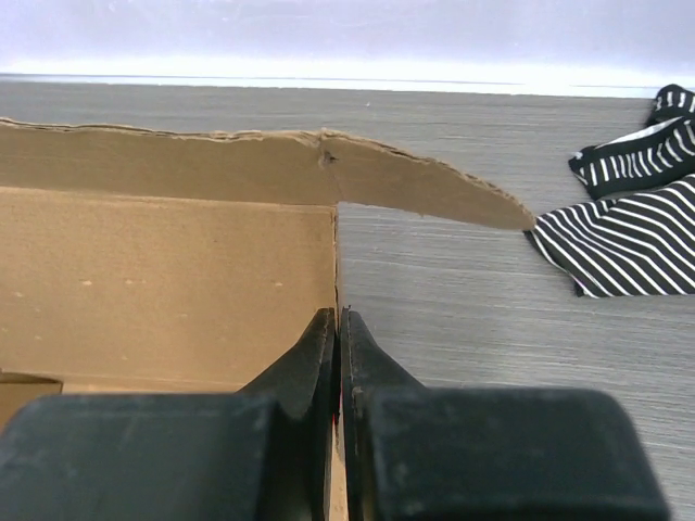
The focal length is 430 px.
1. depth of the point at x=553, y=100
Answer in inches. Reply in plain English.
The z-distance from the camera to the point at x=553, y=100 is 16.9 in.
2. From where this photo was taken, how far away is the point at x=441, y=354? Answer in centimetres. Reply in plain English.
In camera coordinates, the point at x=441, y=354 has a depth of 35.6 cm.
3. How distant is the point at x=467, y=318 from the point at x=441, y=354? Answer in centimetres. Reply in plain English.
The Euclidean distance from the point at x=441, y=354 to the point at x=467, y=318 measures 3.8 cm.
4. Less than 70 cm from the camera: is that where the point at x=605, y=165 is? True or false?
True
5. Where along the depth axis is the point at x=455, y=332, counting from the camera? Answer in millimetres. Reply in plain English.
From the lens, the point at x=455, y=332 is about 361 mm away.
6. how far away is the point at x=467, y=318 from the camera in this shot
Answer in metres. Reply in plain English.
The point at x=467, y=318 has a depth from the camera of 0.364 m.
